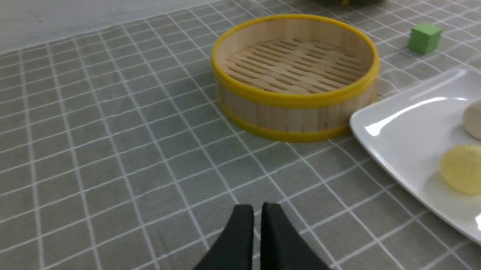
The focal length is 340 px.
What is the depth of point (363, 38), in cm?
46.0
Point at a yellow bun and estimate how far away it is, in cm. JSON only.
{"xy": [460, 168], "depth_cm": 33.7}
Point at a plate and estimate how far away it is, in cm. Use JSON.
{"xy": [408, 128], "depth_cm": 42.5}
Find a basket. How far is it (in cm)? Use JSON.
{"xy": [296, 60], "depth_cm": 50.6}
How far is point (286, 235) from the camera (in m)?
0.092
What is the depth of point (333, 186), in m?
0.368
